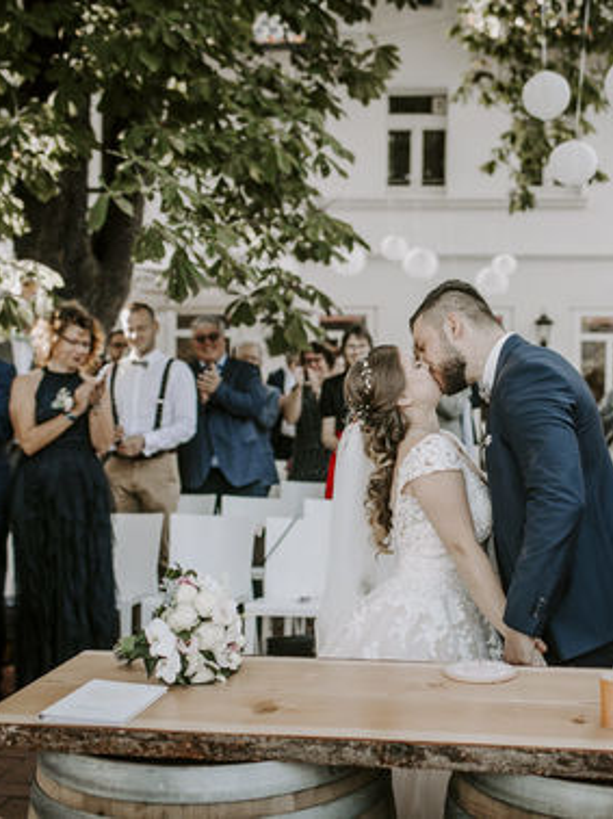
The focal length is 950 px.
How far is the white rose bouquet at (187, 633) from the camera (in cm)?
229.9
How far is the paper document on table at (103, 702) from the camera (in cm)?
209.2
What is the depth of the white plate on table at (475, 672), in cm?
234.6
